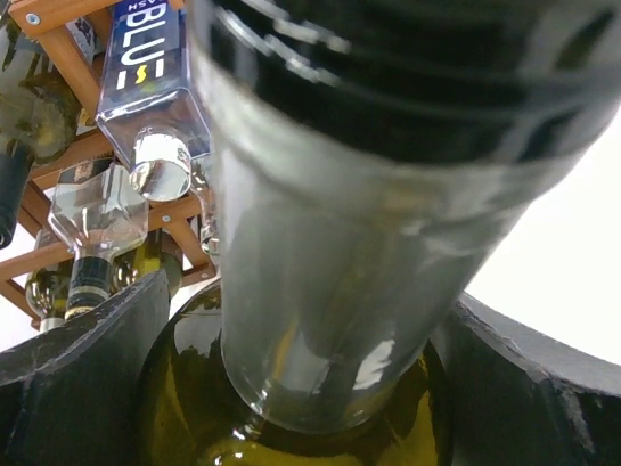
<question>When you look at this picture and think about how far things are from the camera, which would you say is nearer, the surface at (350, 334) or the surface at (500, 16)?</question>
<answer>the surface at (500, 16)</answer>
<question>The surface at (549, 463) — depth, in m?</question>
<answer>0.071 metres</answer>
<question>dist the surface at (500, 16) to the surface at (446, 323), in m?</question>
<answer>0.089 metres</answer>
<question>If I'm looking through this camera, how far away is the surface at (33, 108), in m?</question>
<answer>0.332 metres</answer>
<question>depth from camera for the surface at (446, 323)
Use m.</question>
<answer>0.119 metres</answer>
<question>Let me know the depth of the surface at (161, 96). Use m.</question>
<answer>0.278 metres</answer>
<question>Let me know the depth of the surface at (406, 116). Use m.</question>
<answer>0.045 metres</answer>
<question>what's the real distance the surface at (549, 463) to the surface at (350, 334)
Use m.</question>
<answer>0.034 metres</answer>
